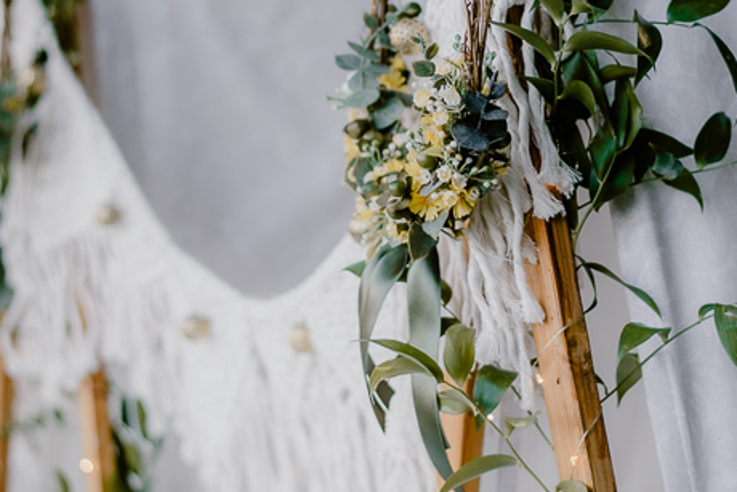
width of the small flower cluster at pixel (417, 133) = 12.6 cm
